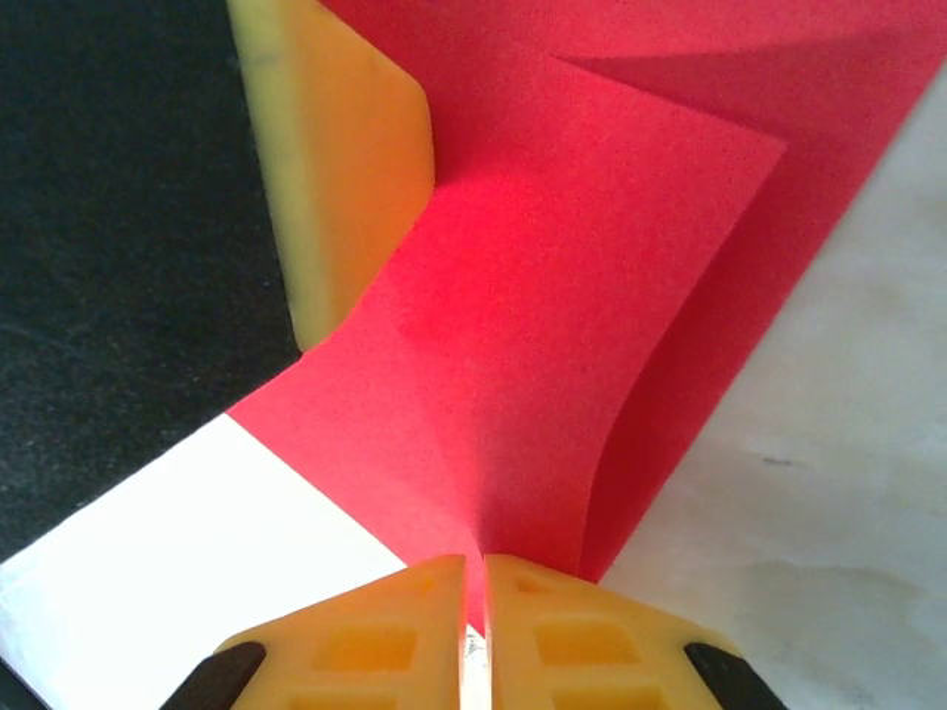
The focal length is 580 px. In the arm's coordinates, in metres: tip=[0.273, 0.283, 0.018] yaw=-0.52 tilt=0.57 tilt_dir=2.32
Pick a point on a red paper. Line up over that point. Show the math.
Red paper: at (607, 250)
Where the gripper would land: (506, 550)
Error right in the image ≈ 0.015 m
Error up in the image ≈ 0.052 m
Image right, in the arm's axes = (cos(yaw), sin(yaw)) = (cos(-0.52), sin(-0.52)) = (0.868, -0.497)
Image up, in the arm's axes = (-sin(yaw), cos(yaw)) = (0.497, 0.868)
Move = error right · image right + error up · image up = 0.015 · (0.868, -0.497) + 0.052 · (0.497, 0.868) = (0.039, 0.038) m
New position = tip + move = (0.273, 0.283) + (0.039, 0.038) = (0.312, 0.321) m
Length of the move = √(0.039² + 0.038²) = 0.054 m
Lined up already (within 0.02 m)? 0.054 ≥ 0.02, so no
